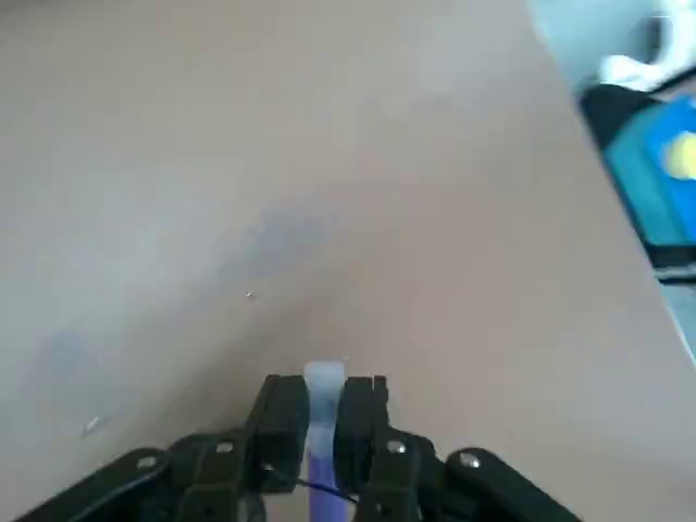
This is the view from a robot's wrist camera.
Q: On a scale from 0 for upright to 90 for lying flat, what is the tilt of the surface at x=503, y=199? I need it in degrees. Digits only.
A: 90
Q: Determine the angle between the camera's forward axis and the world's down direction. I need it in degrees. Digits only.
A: 23
